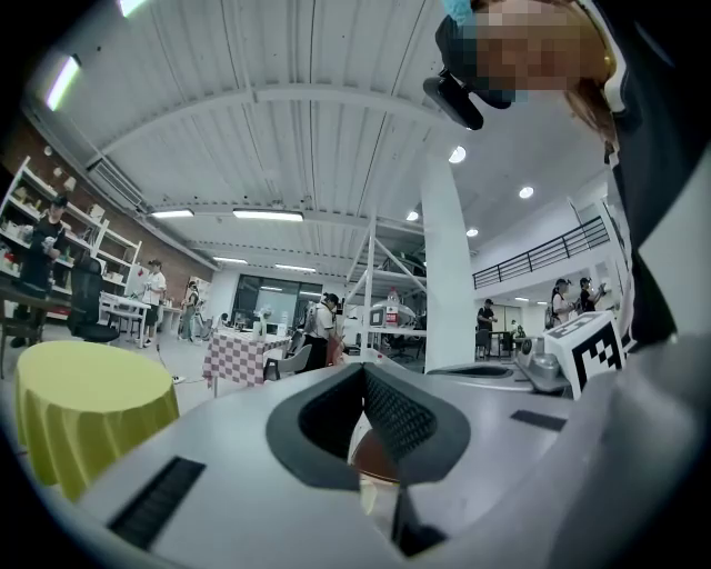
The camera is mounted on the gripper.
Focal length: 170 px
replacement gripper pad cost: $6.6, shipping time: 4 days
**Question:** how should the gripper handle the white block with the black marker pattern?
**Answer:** Grip it by its plain edges and keep the printed faces clean and uncovered.

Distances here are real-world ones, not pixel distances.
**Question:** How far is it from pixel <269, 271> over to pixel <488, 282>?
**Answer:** 8.51m

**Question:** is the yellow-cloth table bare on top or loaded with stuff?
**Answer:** It's bare, nothing is sitting on top of the cloth.

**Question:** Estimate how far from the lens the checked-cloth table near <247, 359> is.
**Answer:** 1.33m

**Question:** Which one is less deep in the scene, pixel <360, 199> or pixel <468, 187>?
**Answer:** pixel <360, 199>

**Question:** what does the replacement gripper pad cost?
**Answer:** $6.6

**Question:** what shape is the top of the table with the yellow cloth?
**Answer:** round

